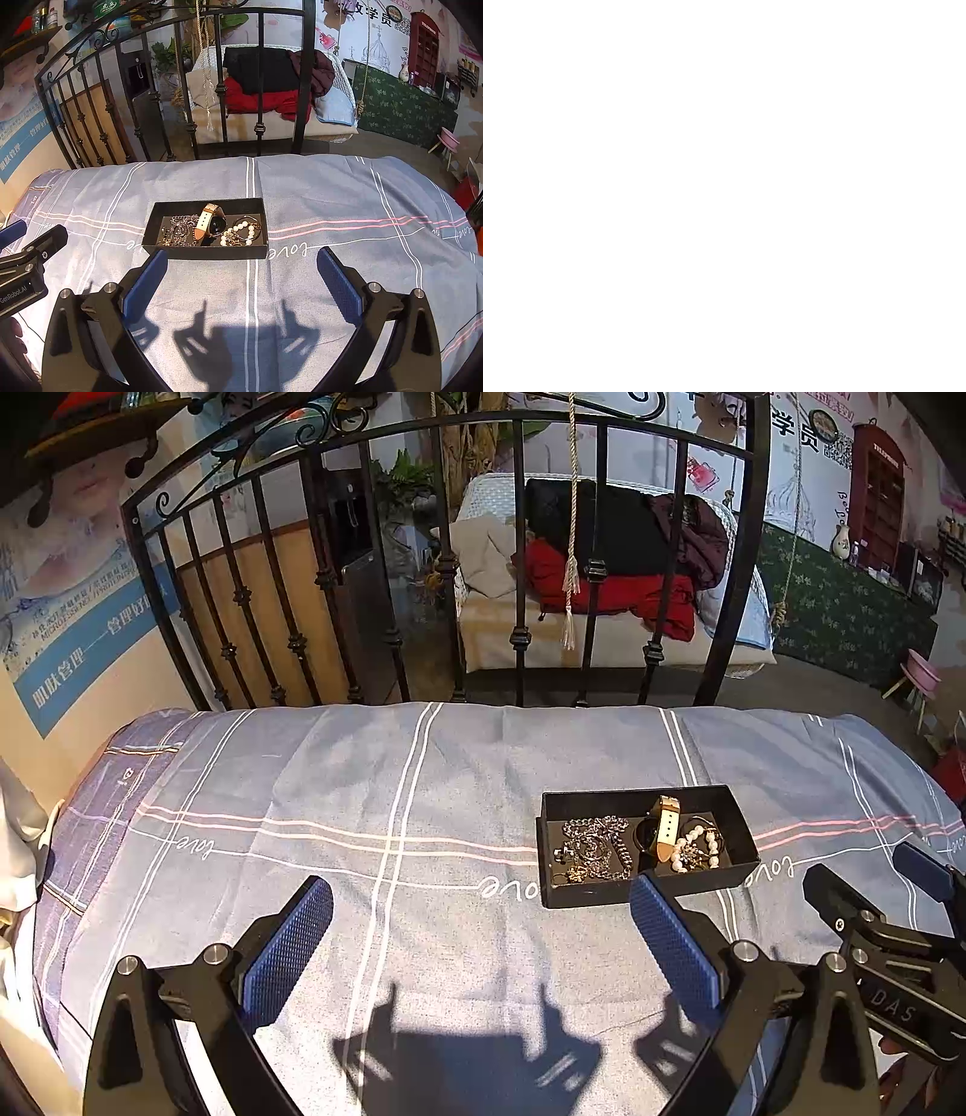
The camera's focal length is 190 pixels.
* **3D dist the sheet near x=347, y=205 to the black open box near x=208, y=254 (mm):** 276
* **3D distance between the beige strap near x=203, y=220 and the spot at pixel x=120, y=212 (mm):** 219
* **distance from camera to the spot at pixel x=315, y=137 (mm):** 1010
